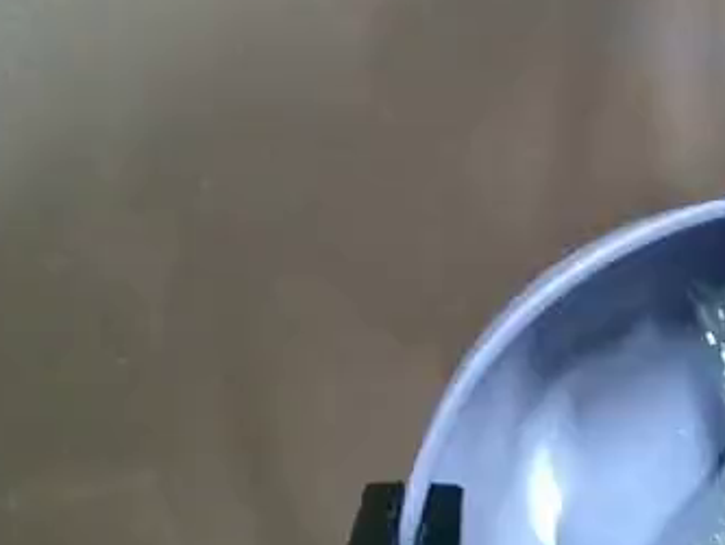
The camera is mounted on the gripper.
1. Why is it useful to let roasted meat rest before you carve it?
Resting lets the juices settle back through the meat, so less runs out when it is cut.
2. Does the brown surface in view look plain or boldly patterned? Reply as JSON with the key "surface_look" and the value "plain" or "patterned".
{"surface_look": "plain"}
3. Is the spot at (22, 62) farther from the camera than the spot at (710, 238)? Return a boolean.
true
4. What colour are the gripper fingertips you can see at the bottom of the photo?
The gripper fingertips are black.
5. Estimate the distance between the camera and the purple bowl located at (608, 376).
around 16.4 centimetres
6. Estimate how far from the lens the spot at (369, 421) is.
around 20.0 centimetres
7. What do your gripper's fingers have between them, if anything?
The rim of a bowl is between my gripper's two fingers.
